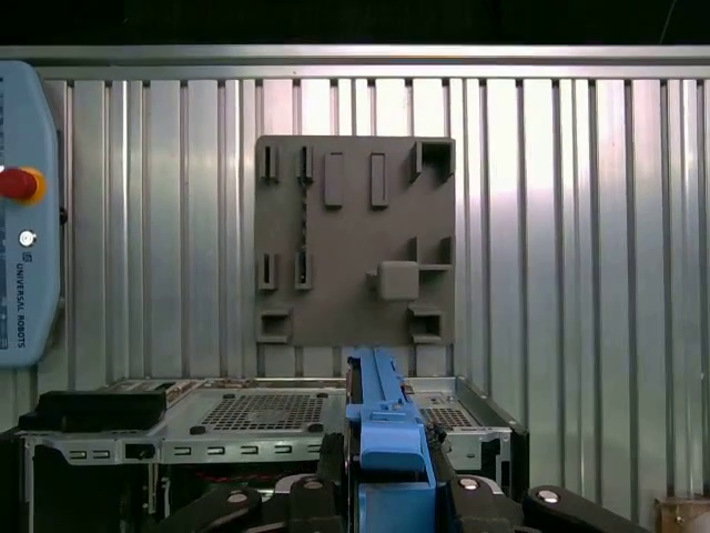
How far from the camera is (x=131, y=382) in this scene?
43.4cm

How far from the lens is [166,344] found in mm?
453

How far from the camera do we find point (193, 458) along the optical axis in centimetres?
28.6

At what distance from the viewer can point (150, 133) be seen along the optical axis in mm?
461

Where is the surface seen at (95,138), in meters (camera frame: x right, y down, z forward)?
(-0.269, -0.141, 0.456)

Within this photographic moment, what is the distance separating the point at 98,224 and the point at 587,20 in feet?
4.70

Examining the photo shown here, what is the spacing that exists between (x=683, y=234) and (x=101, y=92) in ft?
2.10

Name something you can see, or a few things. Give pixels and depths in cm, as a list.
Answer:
- bench (577,222): 46.9 cm
- teach pendant (20,222): 41.3 cm

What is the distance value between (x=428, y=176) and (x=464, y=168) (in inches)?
1.68

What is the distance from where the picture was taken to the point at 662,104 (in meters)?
0.47

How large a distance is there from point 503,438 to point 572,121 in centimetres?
35.0

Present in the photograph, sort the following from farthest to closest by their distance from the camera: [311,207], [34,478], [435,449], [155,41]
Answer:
[155,41] → [311,207] → [34,478] → [435,449]

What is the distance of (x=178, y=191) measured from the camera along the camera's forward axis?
0.46 metres

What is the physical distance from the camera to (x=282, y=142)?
0.45 m

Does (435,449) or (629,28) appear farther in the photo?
(629,28)

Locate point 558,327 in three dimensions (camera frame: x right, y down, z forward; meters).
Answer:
(0.218, 0.058, 0.465)

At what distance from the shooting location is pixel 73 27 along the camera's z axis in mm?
1249

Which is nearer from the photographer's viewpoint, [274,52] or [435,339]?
[435,339]
